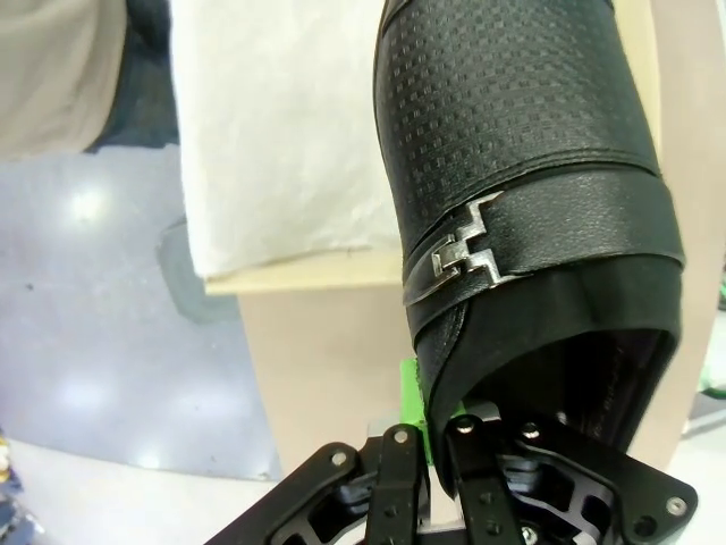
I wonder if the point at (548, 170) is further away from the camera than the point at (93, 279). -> No.
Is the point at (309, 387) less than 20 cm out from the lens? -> No.
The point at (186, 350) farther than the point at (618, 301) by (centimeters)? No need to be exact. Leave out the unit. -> 141
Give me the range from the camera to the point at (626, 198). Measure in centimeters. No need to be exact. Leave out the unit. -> 8
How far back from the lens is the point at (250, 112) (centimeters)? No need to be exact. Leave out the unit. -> 28
